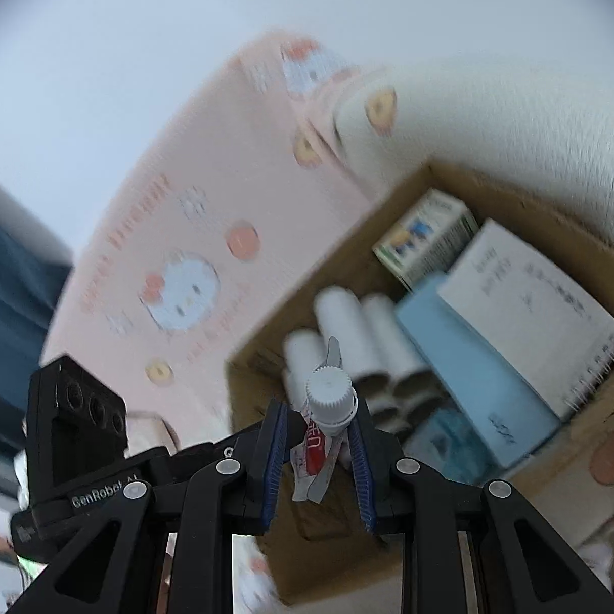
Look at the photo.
the white screw cap width, estimated: 16 mm.
camera range to the white screw cap: 102 mm.
deeper of the box at 430,235 and the white spiral notebook: The box.
